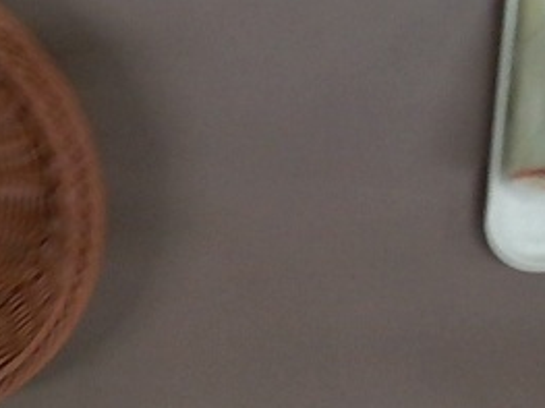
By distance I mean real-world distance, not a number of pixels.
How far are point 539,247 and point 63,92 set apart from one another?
0.31 metres

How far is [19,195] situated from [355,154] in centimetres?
20.9

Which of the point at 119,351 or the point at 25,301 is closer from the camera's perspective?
the point at 25,301

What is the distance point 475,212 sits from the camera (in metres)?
0.52

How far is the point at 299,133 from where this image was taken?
49.8 centimetres

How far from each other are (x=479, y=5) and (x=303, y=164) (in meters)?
0.14

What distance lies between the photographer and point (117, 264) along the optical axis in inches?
20.28

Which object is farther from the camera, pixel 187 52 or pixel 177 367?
pixel 177 367

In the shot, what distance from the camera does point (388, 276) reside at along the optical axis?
53.1 cm

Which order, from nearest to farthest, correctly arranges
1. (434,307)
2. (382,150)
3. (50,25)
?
(50,25), (382,150), (434,307)

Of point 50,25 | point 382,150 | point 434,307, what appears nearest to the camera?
point 50,25

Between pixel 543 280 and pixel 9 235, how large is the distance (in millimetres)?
339

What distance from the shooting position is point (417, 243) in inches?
20.69

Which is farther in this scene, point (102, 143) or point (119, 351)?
point (119, 351)

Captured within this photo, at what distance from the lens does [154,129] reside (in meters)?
0.49

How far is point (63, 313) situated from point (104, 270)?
54mm

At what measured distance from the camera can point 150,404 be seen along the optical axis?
549 mm

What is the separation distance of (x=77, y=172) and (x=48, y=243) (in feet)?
0.23

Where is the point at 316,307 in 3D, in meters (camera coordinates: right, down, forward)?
(0.026, 0.066, 0.534)

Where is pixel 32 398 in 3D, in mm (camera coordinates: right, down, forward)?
(-164, 133, 541)

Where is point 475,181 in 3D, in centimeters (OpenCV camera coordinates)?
(12.3, -1.5, 51.6)

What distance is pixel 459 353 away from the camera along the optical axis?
1.808 feet

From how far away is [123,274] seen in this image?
1.698ft
